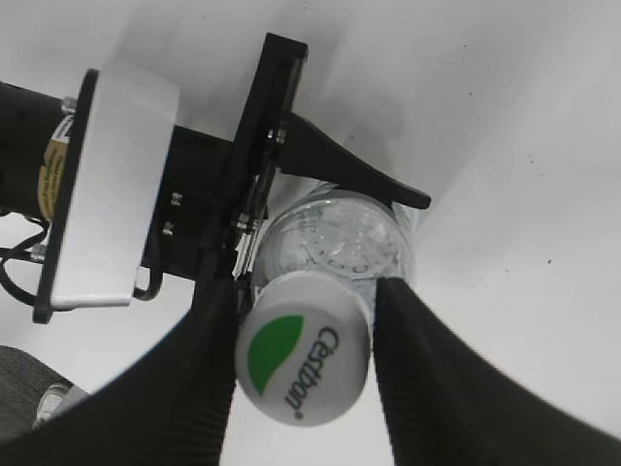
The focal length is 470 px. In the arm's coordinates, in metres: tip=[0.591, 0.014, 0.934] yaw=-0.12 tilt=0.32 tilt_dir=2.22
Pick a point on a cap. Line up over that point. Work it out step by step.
Cap: at (303, 359)
Where the gripper would land: (308, 315)
Offset right in the picture ≈ 0.001 m
Offset up in the picture ≈ -0.007 m
Picture right, in the arm's axes = (cos(yaw), sin(yaw)) = (cos(-0.12), sin(-0.12)) = (0.993, -0.120)
Picture up, in the arm's axes = (-sin(yaw), cos(yaw)) = (0.120, 0.993)
Move = offset right × picture right + offset up × picture up = 0.001 × (0.993, -0.120) + (-0.007) × (0.120, 0.993) = (0.000, -0.007) m
Goal = tip + move = (0.591, 0.014) + (0.000, -0.007) = (0.591, 0.007) m
Length of the move = √(0.000² + (-0.007)²) = 0.007 m
Lined up to begin with (within 0.02 m)? 0.007 < 0.02, so yes
